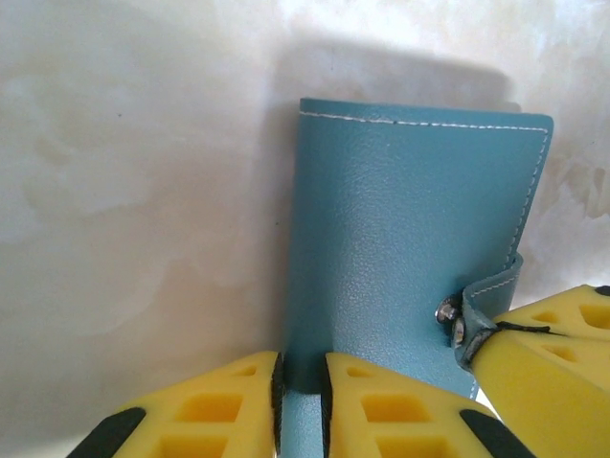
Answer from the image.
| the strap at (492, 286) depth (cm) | 10.5 |
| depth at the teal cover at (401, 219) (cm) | 8.5 |
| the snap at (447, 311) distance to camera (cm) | 10.2 |
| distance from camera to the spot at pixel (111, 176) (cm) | 6.9 |
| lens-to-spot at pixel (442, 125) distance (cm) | 8.1 |
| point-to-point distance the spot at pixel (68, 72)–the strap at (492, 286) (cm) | 11.0 |
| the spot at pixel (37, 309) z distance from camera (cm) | 7.0 |
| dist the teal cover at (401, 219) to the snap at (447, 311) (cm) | 3.4 |
